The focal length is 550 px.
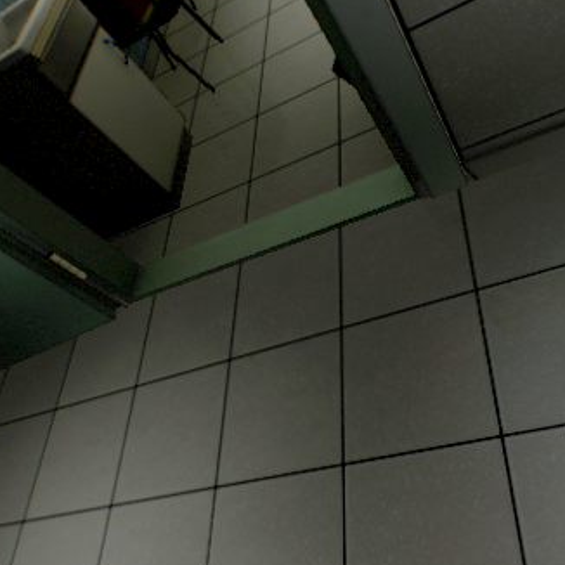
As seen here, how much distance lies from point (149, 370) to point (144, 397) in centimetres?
13

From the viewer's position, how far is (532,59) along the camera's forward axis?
164cm

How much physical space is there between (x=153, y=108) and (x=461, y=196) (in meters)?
1.79

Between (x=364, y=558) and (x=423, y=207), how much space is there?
49.3 inches

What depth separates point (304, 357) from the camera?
2.02 m

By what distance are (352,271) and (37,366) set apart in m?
1.81

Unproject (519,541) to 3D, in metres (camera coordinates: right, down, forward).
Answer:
(0.60, 0.66, 1.31)

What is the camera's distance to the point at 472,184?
2010 mm

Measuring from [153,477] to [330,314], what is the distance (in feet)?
2.97

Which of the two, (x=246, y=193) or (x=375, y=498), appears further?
(x=246, y=193)

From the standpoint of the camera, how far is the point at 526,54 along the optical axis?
1626mm

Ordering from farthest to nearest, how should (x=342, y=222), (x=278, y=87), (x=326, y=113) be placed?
(x=278, y=87), (x=326, y=113), (x=342, y=222)

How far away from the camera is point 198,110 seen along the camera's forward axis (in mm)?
3529

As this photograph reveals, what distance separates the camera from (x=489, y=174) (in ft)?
6.50

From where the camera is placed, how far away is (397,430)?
1.66 metres

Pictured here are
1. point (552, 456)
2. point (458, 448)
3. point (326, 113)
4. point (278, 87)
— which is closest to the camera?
point (552, 456)

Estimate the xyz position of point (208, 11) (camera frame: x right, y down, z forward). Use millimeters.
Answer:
(-508, -1972, 4276)

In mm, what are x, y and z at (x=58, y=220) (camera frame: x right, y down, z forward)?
(-953, -257, 2556)

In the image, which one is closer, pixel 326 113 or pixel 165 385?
pixel 165 385

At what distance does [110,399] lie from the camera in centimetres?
251

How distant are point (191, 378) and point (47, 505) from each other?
80cm

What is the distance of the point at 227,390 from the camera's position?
215 centimetres

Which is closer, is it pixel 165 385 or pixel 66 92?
pixel 165 385
